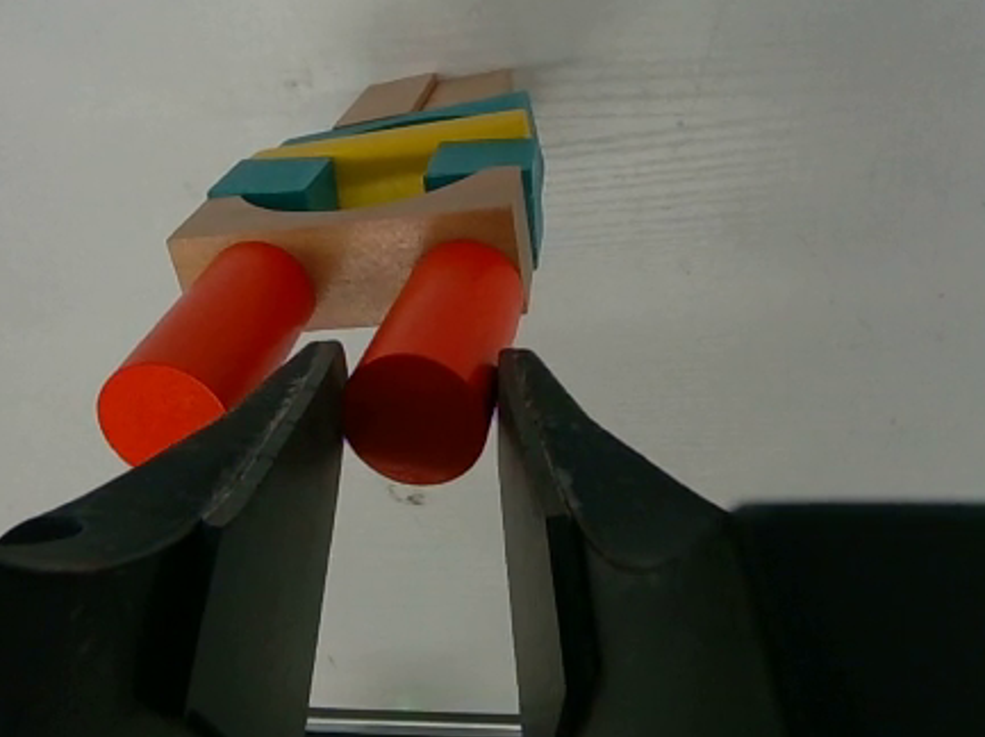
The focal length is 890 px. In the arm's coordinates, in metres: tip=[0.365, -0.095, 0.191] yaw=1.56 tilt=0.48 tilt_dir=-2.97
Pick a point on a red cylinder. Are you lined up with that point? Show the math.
Red cylinder: pixel (421, 390)
Where the gripper would land: (422, 363)
Error right in the image ≈ 0.002 m
Error up in the image ≈ 0.003 m
Image right, in the arm's axes = (cos(yaw), sin(yaw)) = (cos(1.56), sin(1.56)) = (0.011, 1.000)
Image up, in the arm's axes = (-sin(yaw), cos(yaw)) = (-1.000, 0.011)
Move = error right × image right + error up × image up = 0.002 × (0.011, 1.000) + 0.003 × (-1.000, 0.011) = (-0.003, 0.002) m
Goal = tip + move = (0.365, -0.095) + (-0.003, 0.002) = (0.362, -0.093) m
Length of the move = √((-0.003)² + 0.002²) = 0.004 m
Lined up (within 0.02 m)? 0.004 < 0.02, so yes
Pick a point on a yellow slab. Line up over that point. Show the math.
Yellow slab: pixel (381, 167)
Where the gripper would land: (422, 363)
Error right in the image ≈ -0.022 m
Error up in the image ≈ 0.007 m
Image right, in the arm's axes = (cos(yaw), sin(yaw)) = (cos(1.56), sin(1.56)) = (0.011, 1.000)
Image up, in the arm's axes = (-sin(yaw), cos(yaw)) = (-1.000, 0.011)
Move = error right × image right + error up × image up = -0.022 × (0.011, 1.000) + 0.007 × (-1.000, 0.011) = (-0.007, -0.022) m
Goal = tip + move = (0.365, -0.095) + (-0.007, -0.022) = (0.358, -0.117) m
Length of the move = √((-0.007)² + (-0.022)²) = 0.023 m
Lined up to begin with (within 0.02 m)? 0.023 ≥ 0.02, so no
